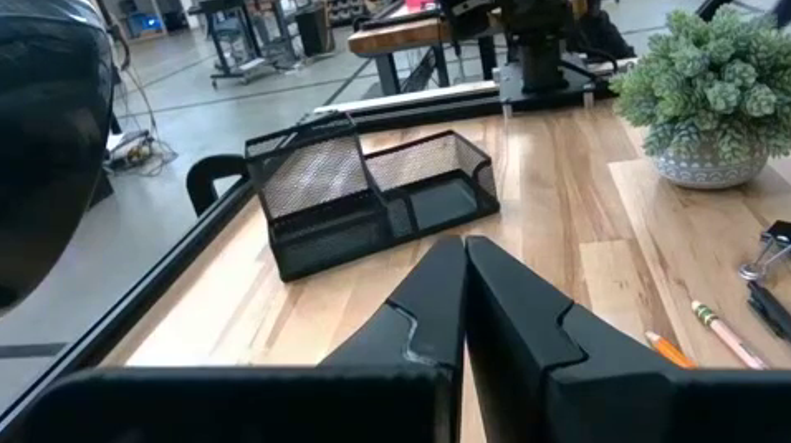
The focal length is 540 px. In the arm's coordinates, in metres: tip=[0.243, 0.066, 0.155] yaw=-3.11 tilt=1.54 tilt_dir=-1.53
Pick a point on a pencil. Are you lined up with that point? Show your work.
Pencil: pixel (705, 313)
Spot straight below the gripper: below the picture
Error right in the picture ≈ 0.127 m
Error up in the picture ≈ 0.176 m
Picture right, in the arm's axes = (cos(yaw), sin(yaw)) = (cos(-3.11), sin(-3.11)) = (-1.000, -0.032)
Picture up, in the arm's axes = (-sin(yaw), cos(yaw)) = (0.032, -1.000)
Move = error right × picture right + error up × picture up = 0.127 × (-1.000, -0.032) + 0.176 × (0.032, -1.000) = (-0.121, -0.180) m
Goal = tip + move = (0.243, 0.066) + (-0.121, -0.180) = (0.122, -0.114) m
Length of the move = √((-0.121)² + (-0.180)²) = 0.217 m
Lined up (within 0.02 m)? 0.217 ≥ 0.02, so no
